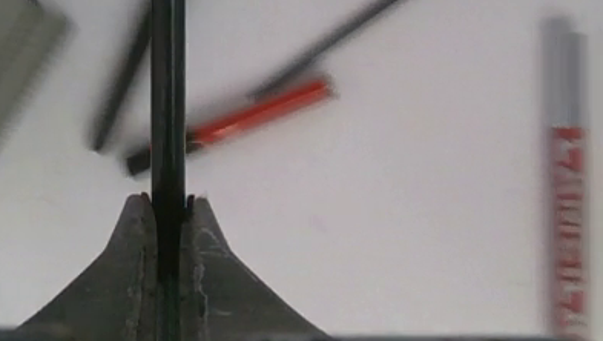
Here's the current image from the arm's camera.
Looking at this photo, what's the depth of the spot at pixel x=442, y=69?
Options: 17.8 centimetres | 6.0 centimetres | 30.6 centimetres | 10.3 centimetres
30.6 centimetres
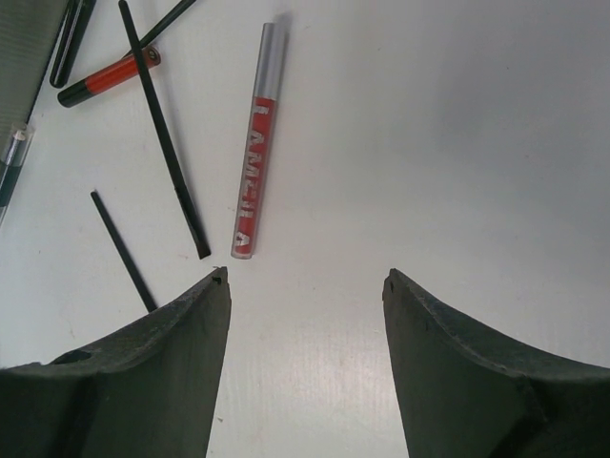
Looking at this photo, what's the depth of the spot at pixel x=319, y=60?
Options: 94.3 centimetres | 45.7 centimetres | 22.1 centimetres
22.1 centimetres
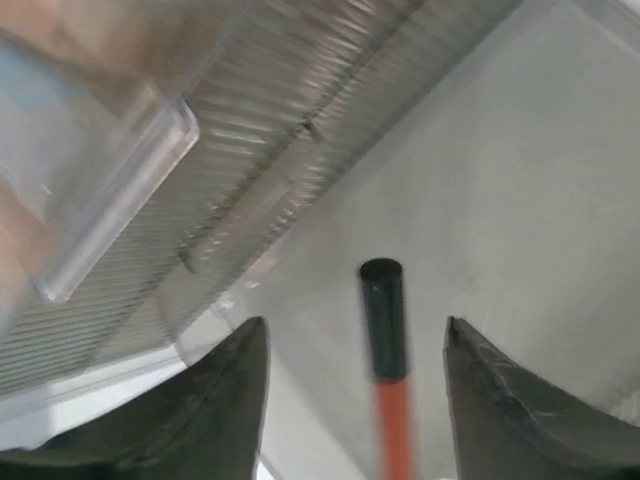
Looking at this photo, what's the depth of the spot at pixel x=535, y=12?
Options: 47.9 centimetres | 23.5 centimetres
23.5 centimetres
